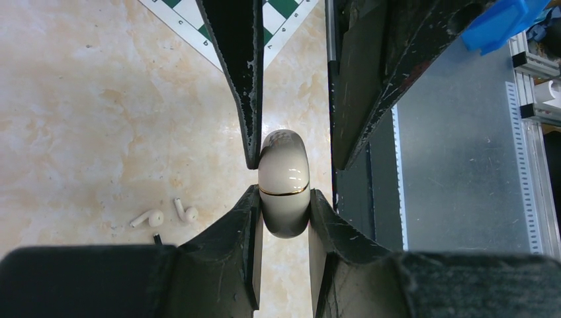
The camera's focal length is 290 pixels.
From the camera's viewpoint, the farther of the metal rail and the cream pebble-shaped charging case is the metal rail.
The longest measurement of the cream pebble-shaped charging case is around 5.1 cm.
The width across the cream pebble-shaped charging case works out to 2.2 cm.
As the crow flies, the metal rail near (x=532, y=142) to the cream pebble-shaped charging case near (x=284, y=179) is 77.9 cm.
